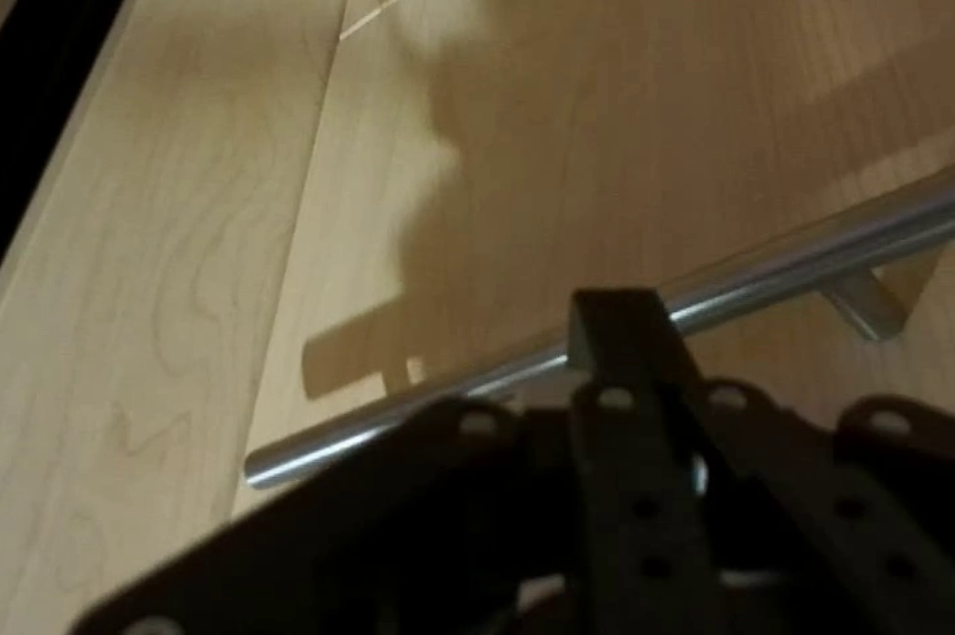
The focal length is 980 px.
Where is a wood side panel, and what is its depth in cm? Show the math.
Position in the image: (169, 326)
Edges: (31, 212), (271, 322)
Span in pixels = √((271 − 31)² + (322 − 212)²) = 264 px
Actual span ≈ 9.1 cm
Distance = focal length × actual span ÷ span in pixels = 980 × 9.1 ÷ 264 = 33.8 cm
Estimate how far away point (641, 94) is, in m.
0.290
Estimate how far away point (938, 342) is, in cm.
18.8
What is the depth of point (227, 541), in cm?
9.9
